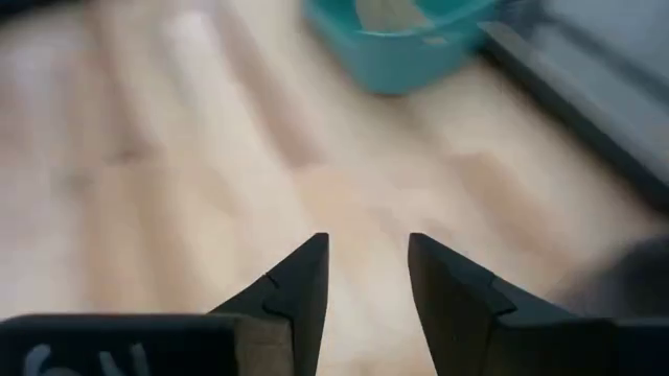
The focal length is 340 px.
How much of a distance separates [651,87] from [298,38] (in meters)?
0.352

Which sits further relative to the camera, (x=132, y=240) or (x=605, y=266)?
(x=132, y=240)

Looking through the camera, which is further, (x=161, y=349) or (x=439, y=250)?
(x=439, y=250)

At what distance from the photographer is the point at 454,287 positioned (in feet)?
0.237

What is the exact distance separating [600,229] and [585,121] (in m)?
0.090

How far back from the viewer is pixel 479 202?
10.42 inches

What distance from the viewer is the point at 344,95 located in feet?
1.069

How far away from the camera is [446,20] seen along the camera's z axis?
9.92 inches

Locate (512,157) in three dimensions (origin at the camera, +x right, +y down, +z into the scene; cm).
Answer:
(14.5, -2.7, 28.3)

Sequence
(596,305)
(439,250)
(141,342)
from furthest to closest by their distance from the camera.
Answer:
(596,305), (439,250), (141,342)

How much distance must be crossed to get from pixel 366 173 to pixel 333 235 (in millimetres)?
60

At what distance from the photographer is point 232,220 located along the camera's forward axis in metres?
0.266

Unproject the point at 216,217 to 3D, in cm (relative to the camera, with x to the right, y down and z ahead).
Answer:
(-9.7, 2.3, 26.8)

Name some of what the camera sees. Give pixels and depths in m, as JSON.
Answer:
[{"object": "dark grey bin", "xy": [594, 92], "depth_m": 0.317}]

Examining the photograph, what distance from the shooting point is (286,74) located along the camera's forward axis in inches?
13.54

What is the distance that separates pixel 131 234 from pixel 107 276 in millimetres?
34

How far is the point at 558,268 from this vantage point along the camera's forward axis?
9.31 inches

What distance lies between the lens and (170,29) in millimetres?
389
